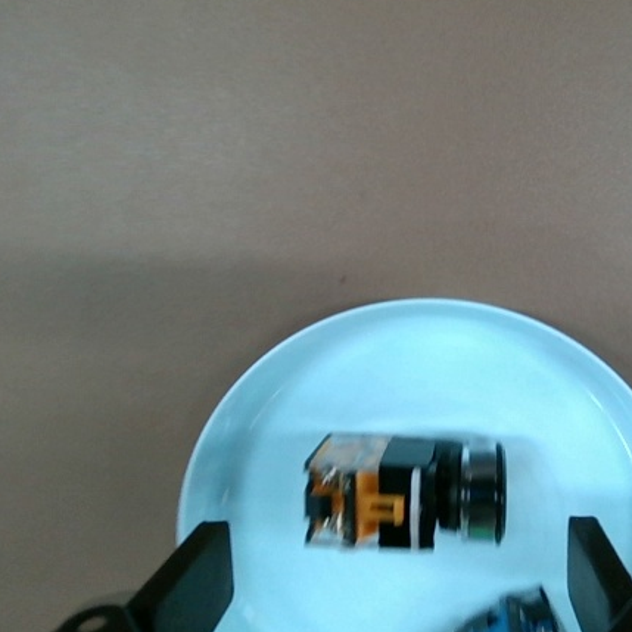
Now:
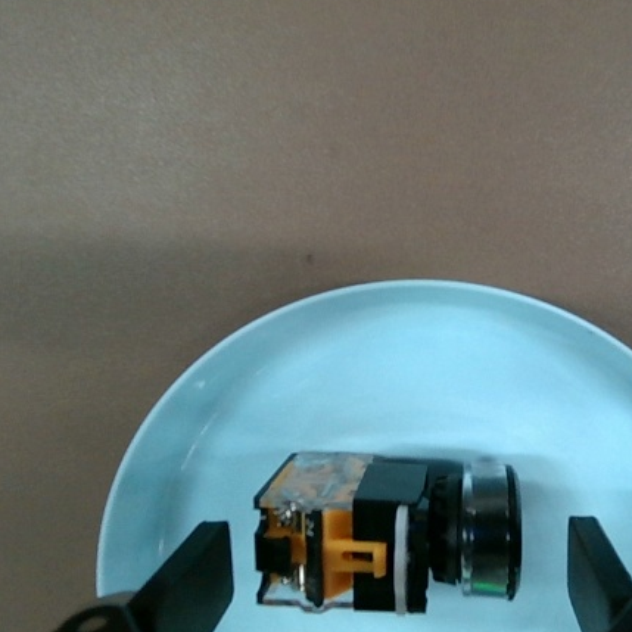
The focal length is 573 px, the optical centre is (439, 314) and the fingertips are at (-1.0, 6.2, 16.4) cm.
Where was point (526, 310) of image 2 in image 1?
[514, 322]
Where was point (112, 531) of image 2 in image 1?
[191, 491]
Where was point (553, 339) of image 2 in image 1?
[535, 345]
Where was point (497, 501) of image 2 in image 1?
[488, 470]
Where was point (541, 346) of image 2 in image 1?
[525, 351]
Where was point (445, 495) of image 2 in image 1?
[448, 464]
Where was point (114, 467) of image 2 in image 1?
[190, 444]
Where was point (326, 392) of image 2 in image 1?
[355, 385]
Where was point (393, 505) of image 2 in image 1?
[410, 468]
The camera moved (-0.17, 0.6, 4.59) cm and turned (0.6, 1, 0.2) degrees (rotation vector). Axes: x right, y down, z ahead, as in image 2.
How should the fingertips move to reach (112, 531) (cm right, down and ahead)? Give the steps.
In image 1: (191, 491)
Lens distortion: small
Without the rotation = (191, 491) rotated by (-0.6, -1, -0.2) degrees = (179, 500)
Disparity in x = 179 − 112 = 67 px
Pixels from centre = 179 − 439 = -260 px
Depth = (focal length × move right − pixels from centre × move ahead) ÷ disparity = (573 × (-0.17) − (-260) × 4.59) ÷ 67 = (-97.41 − (-1193.4)) ÷ 67 = 1095.99 ÷ 67 = 16.4 cm
Right of the camera = (x − centre x) × depth ÷ focal length = (112 − 439) × 16.4 ÷ 573 = -9.4 cm
Down from the camera = (y − centre y) × depth ÷ focal length = (531 − 314) × 16.4 ÷ 573 = 6.2 cm
Offset = (right, down, depth) − fingertips = (-9.4, 6.2, 16.4) − (-1.0, 6.2, 16.4) = (-8.4, 0.0, 0.0) cm
Between the fingers? no
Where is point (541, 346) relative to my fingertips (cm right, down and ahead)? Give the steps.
In image 1: (525, 351)
Lens distortion: small
Without the rotation = (525, 351) rotated by (-0.6, -1, -0.2) degrees = (515, 357)
Disparity in x = 515 − 541 = -26 px
Pixels from centre = 515 − 439 = 76 px
Depth = (focal length × move right − pixels from centre × move ahead) ÷ disparity = (573 × (-0.17) − 76 × 4.59) ÷ (-26) = (-97.41 − 348.84) ÷ (-26) = -446.25 ÷ (-26) = 17.2 cm
Right of the camera = (x − centre x) × depth ÷ focal length = (541 − 439) × 17.2 ÷ 573 = 3.1 cm
Down from the camera = (y − centre y) × depth ÷ focal length = (346 − 314) × 17.2 ÷ 573 = 1.0 cm
Offset = (right, down, depth) − fingertips = (3.1, 1.0, 17.2) − (-1.0, 6.2, 16.4) = (4.1, -5.2, 0.8) cm
Between the fingers? no
